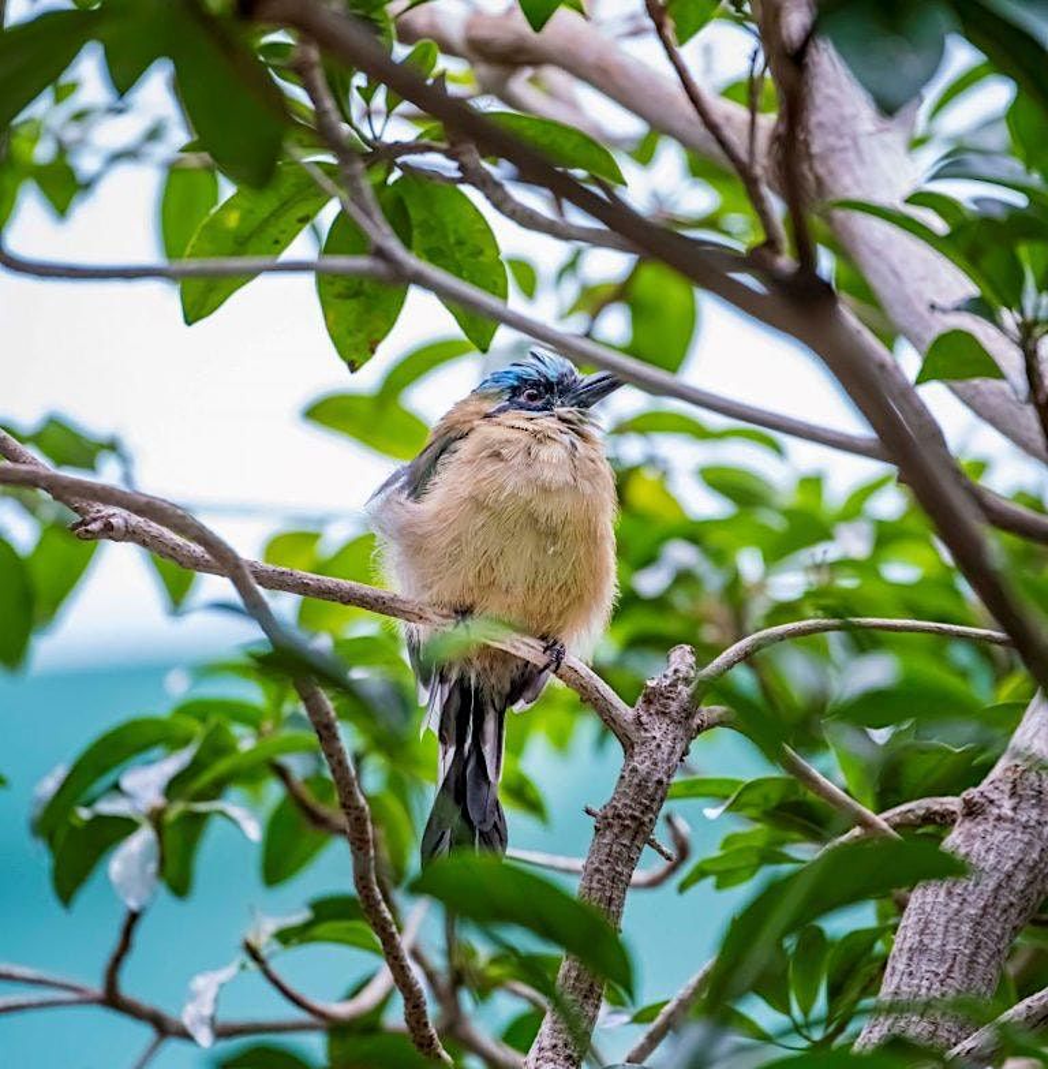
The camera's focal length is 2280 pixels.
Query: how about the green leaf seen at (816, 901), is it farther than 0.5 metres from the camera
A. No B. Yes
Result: B.
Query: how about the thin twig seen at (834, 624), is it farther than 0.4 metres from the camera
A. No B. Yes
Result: B.
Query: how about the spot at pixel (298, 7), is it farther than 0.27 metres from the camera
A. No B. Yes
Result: B.
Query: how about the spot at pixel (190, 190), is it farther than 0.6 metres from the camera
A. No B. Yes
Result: B.
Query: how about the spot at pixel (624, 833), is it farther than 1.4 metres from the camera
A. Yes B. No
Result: B.
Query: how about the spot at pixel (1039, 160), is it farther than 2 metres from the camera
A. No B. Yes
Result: A.
